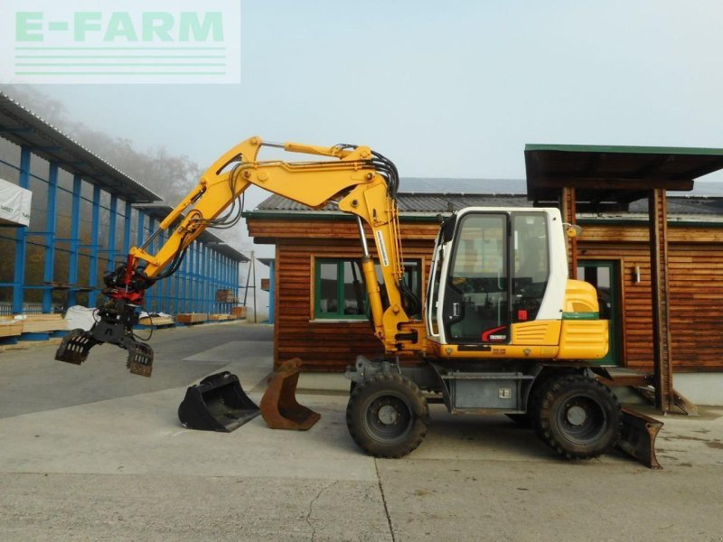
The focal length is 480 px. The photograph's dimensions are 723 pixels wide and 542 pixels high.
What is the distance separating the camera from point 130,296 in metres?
6.32

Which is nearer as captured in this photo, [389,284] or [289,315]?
[389,284]

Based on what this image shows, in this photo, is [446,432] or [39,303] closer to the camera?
[446,432]

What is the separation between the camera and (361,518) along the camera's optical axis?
12.4ft

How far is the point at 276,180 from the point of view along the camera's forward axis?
654 cm

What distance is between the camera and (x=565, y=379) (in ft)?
17.8

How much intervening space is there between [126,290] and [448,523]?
15.9 feet

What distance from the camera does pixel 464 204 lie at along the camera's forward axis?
12.2 meters

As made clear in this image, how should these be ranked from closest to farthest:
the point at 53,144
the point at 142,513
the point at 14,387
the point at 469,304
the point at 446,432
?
the point at 142,513 < the point at 469,304 < the point at 446,432 < the point at 14,387 < the point at 53,144

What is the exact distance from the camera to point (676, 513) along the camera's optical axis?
162 inches

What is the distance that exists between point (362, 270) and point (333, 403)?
299 centimetres

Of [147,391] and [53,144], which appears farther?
[53,144]

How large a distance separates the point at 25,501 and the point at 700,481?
20.6 ft

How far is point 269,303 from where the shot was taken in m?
40.8

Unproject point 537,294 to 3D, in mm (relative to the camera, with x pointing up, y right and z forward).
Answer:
(-262, 2000, 5496)

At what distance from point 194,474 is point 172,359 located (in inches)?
357

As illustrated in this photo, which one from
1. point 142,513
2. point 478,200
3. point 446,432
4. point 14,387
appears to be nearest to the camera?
point 142,513

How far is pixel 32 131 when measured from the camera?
14992 millimetres

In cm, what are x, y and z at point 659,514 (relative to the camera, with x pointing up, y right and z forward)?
(-205, 251, 407)

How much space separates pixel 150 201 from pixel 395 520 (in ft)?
79.9

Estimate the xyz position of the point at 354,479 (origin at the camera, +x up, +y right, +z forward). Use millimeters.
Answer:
(-2020, -66, 4684)

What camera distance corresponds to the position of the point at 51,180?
17.0 m

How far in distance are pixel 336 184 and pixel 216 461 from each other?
3664 millimetres
